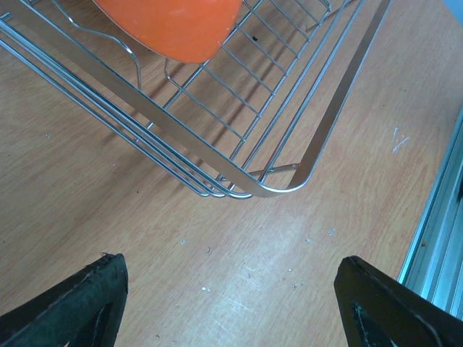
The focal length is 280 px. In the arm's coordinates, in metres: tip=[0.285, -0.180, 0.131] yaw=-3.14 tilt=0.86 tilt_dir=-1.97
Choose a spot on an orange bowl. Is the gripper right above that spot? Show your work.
Orange bowl: at (185, 30)
Where the gripper would land: (159, 267)
Gap right in the picture ≈ -0.016 m, ignoring height (the point only appears right of the landing spot because of the viewpoint)
Gap up in the picture ≈ 0.124 m
Picture right, in the arm's axes = (cos(yaw), sin(yaw)) = (cos(-3.14), sin(-3.14)) = (-1.000, -0.002)
Picture up, in the arm's axes = (-sin(yaw), cos(yaw)) = (0.002, -1.000)
Move = gap right × picture right + gap up × picture up = -0.016 × (-1.000, -0.002) + 0.124 × (0.002, -1.000) = (0.016, -0.124) m
Goal = tip + move = (0.285, -0.180) + (0.016, -0.124) = (0.301, -0.304) m
Distance to move = √(0.016² + (-0.124)²) = 0.125 m
Lined up (within 0.02 m)? 0.125 ≥ 0.02, so no
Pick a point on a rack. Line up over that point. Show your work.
Rack: at (221, 142)
Where the gripper would land: (159, 267)
Gap right in the picture ≈ 0.043 m
Gap up in the picture ≈ 0.105 m
Picture right, in the arm's axes = (cos(yaw), sin(yaw)) = (cos(-3.14), sin(-3.14)) = (-1.000, -0.002)
Picture up, in the arm's axes = (-sin(yaw), cos(yaw)) = (0.002, -1.000)
Move = gap right × picture right + gap up × picture up = 0.043 × (-1.000, -0.002) + 0.105 × (0.002, -1.000) = (-0.043, -0.105) m
Goal = tip + move = (0.285, -0.180) + (-0.043, -0.105) = (0.242, -0.285) m
Distance to move = √((-0.043)² + (-0.105)²) = 0.113 m
Lined up before the move (within 0.02 m)? 0.113 ≥ 0.02, so no
